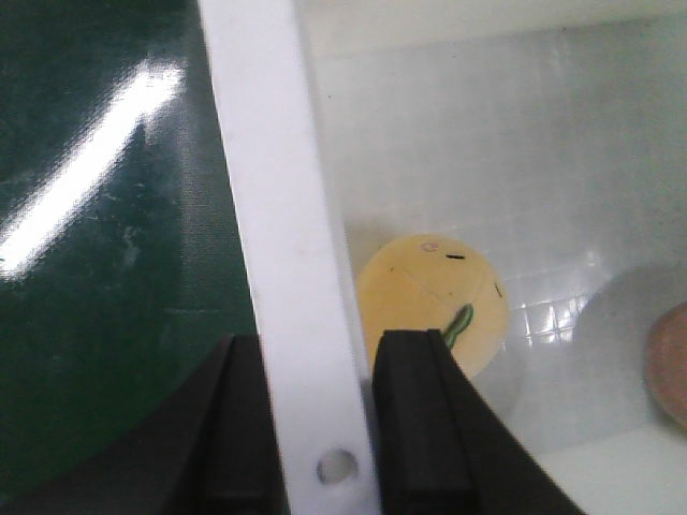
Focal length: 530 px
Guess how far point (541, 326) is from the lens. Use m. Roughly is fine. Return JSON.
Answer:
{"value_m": 0.33}
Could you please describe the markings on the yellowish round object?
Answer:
It has a few small dark marks, a small reddish oval outline and a dark green streak.
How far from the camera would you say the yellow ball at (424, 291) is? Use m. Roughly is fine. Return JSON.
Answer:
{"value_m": 0.24}
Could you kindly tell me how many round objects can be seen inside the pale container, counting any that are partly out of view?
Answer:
Two round objects
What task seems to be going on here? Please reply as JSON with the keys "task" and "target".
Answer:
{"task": "reaching into a pale container, perhaps to pick something up", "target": "possibly the yellowish round object"}
